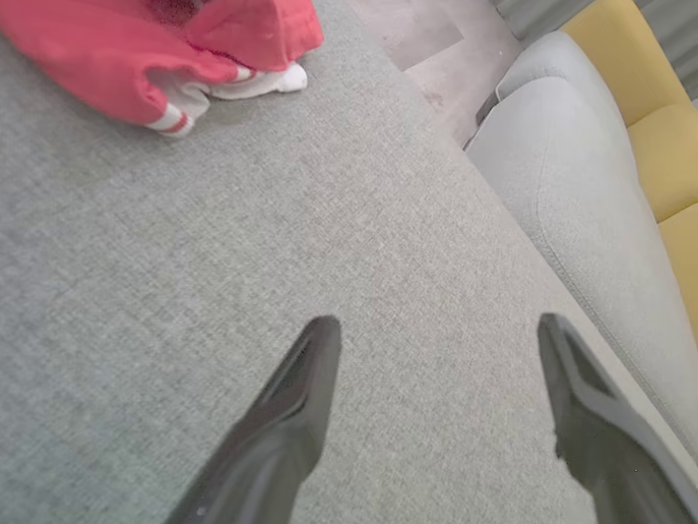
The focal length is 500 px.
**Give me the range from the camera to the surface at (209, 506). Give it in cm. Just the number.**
6.6

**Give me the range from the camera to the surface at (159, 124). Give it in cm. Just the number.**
16.2

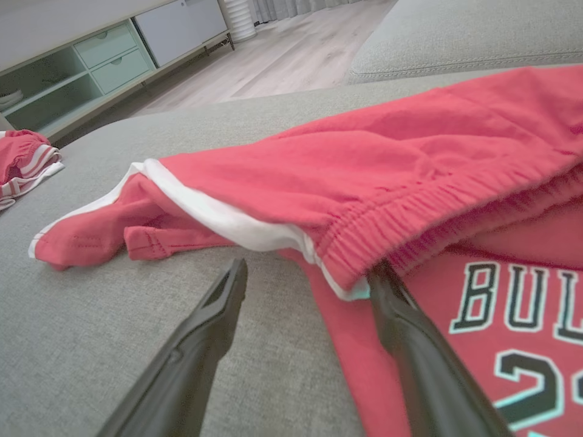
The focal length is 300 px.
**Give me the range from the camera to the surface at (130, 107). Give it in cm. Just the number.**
224.7

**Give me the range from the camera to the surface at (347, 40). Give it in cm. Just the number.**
202.9

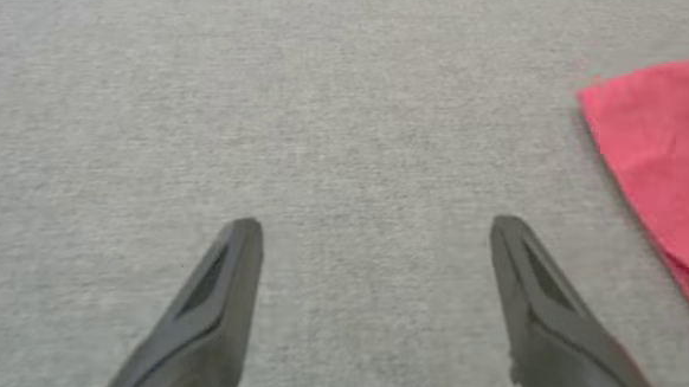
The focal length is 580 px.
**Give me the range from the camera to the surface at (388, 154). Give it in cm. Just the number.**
18.7

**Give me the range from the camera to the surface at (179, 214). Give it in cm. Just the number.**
16.7

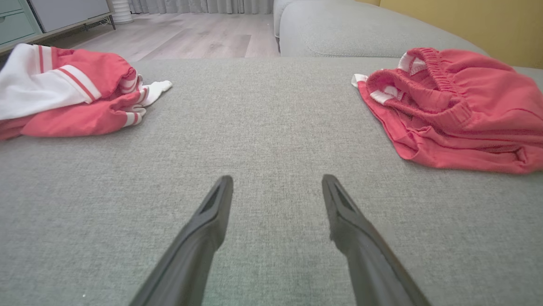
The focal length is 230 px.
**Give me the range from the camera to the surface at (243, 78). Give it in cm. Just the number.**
30.8

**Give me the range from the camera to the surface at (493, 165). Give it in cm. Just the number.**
16.5

